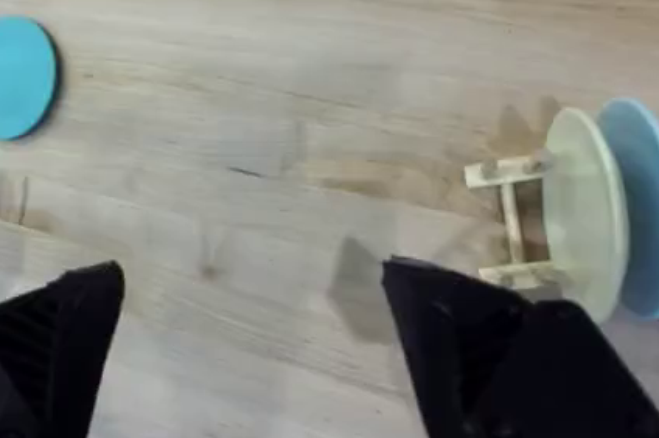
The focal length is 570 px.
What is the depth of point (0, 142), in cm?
53.9
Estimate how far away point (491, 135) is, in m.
0.379
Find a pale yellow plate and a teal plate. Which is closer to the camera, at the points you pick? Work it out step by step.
Pale yellow plate: pixel (574, 208), depth ≈ 30.9 cm
Teal plate: pixel (8, 76), depth ≈ 53.1 cm
Comparison: 30.9 < 53.1
Closer: pale yellow plate
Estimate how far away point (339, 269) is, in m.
0.416
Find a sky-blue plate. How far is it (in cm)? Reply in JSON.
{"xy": [650, 202], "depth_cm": 26.1}
